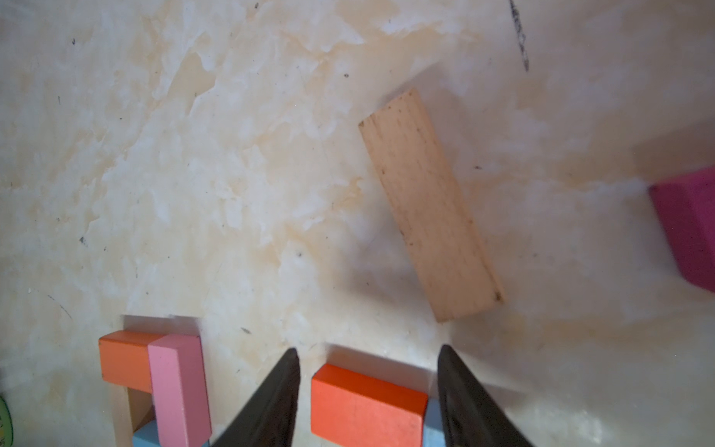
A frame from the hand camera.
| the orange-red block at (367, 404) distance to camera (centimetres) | 10.7 |
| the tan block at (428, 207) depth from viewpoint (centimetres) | 9.1 |
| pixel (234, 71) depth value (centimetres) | 14.1 |
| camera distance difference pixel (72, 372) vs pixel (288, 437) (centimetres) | 15.4 |
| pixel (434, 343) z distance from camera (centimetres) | 10.7 |
